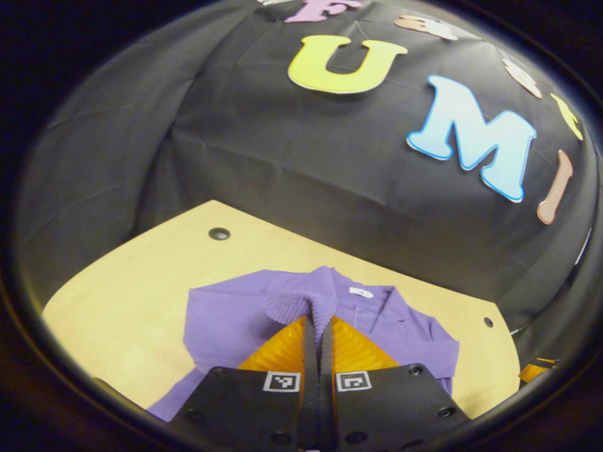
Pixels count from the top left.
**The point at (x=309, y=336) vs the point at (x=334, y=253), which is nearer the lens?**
point at (x=309, y=336)

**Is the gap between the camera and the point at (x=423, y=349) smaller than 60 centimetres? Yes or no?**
yes

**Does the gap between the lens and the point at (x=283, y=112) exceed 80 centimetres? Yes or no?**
no

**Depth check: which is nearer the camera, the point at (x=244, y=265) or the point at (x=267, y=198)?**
point at (x=244, y=265)

